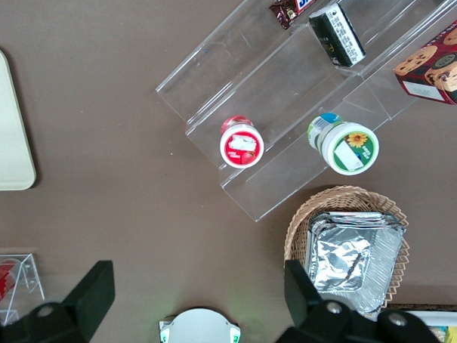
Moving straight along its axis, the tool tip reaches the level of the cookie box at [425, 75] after 16.3 cm.
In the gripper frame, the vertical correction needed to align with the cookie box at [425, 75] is 12.4 cm up.
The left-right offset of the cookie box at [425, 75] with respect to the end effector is 22.4 cm right.
